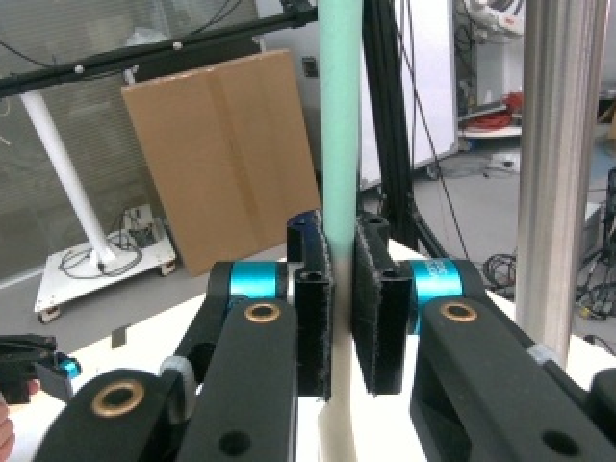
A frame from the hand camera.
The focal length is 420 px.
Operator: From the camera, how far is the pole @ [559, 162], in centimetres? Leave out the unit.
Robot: 11.9
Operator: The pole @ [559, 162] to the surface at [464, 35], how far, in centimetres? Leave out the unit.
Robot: 318.9
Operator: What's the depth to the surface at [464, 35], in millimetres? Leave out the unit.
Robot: 2857
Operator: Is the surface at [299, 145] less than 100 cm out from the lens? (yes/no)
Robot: No.
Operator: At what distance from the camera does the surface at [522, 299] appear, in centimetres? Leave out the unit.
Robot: 14.5
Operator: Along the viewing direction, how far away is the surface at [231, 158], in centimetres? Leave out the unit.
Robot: 193.8
